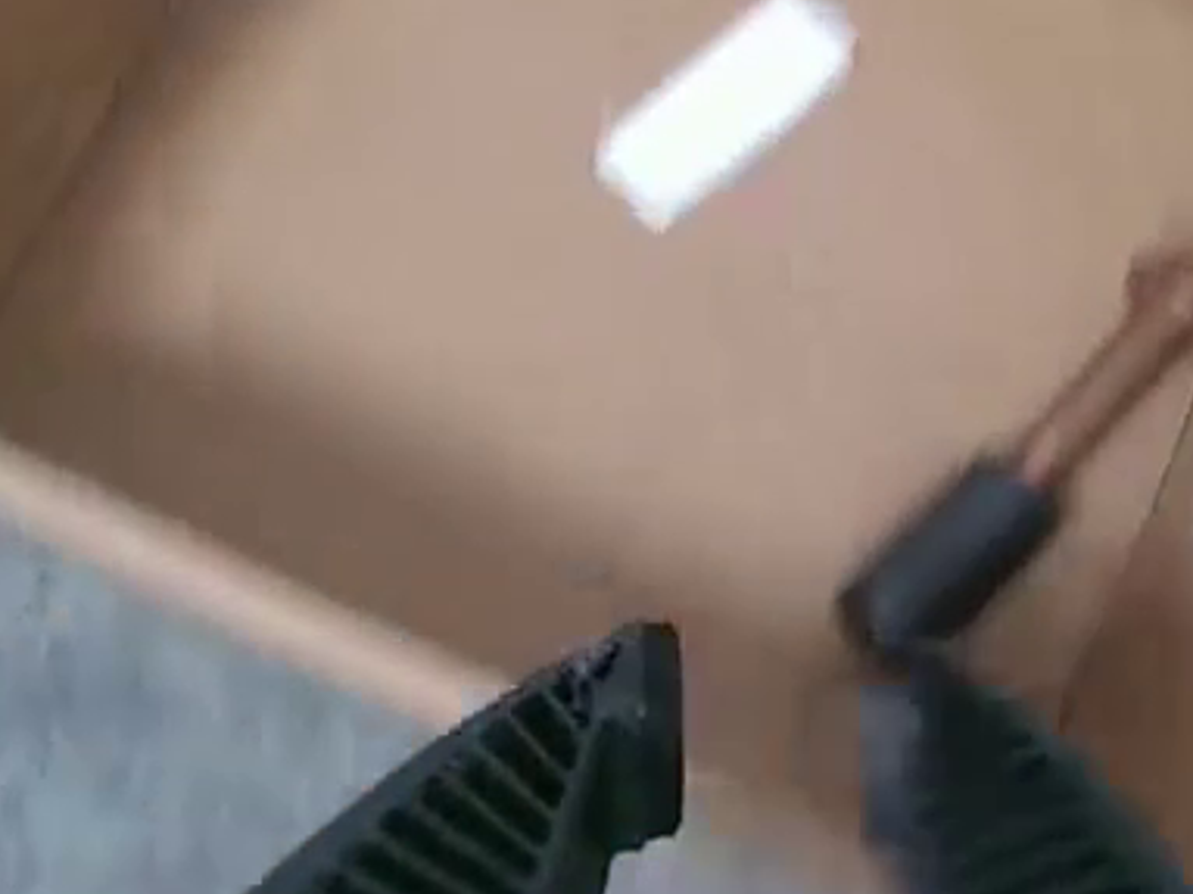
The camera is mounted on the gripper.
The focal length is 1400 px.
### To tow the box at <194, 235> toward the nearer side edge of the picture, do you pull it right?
no

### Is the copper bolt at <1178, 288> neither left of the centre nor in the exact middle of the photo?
yes

